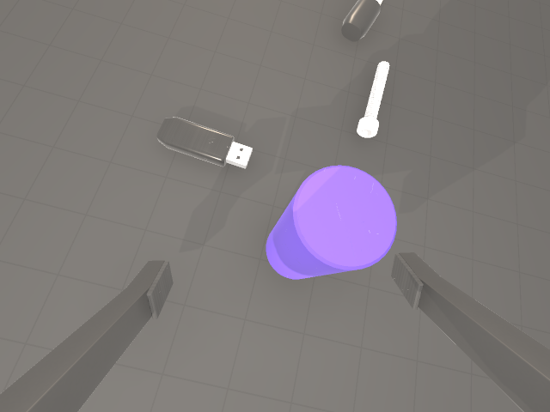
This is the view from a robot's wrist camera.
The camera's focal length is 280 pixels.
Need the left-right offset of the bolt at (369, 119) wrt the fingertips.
57 mm to the right
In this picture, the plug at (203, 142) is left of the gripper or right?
left
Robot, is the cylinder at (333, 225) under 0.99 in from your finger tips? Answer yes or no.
no
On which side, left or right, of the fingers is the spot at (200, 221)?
left
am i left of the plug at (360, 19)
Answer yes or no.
yes
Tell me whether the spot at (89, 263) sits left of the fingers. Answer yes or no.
yes
